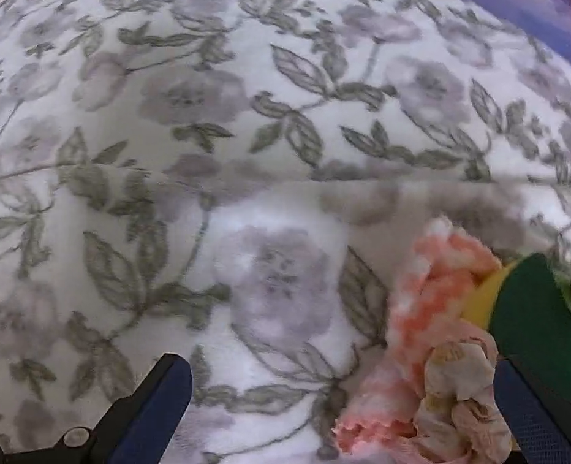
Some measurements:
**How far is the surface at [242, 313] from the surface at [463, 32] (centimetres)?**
Close to 29.9 centimetres.

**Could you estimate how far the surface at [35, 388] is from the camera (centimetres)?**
Somewhere near 17.5 centimetres.

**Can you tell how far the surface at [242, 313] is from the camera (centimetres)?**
About 19.5 centimetres.

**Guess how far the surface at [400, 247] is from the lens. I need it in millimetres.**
That's 210 millimetres.

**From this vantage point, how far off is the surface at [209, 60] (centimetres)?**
Roughly 25.3 centimetres from the viewpoint.

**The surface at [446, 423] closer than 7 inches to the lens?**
Yes.

